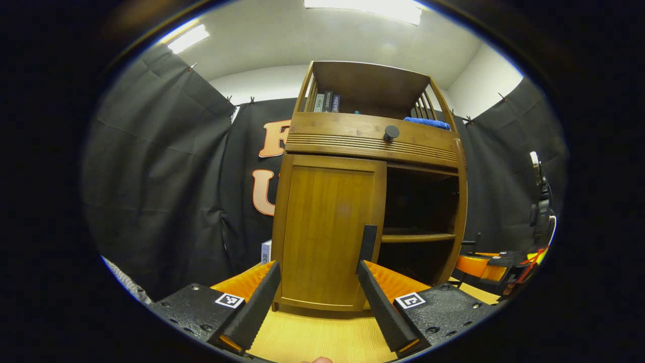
How far from the camera would you say pixel (322, 69) is, in centimetres? Answer in JSON.
Answer: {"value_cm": 62.2}
What distance is pixel (305, 236) from the camera at, in centimetres? Answer in JSON.
Answer: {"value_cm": 38.9}
From where the camera stands, is pixel (384, 139) or pixel (223, 241) closer? Answer in JSON.
Answer: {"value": "pixel (384, 139)"}
How far into the scene is pixel (270, 81), counting from the camera, in centimetres? Answer in JSON.
Answer: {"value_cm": 134.8}
distance camera pixel (230, 195)
I need it in centimetres. Answer in JSON.
Answer: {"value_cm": 96.7}
I need the actual distance from pixel (270, 81) to pixel (223, 241), not the on-screen one. I need it in centimetres. Answer in JSON.
Answer: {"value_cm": 175.8}
Judging from the image, how far is pixel (322, 69) from pixel (384, 139), in centimetres? Answer in JSON.
Answer: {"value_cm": 58.1}
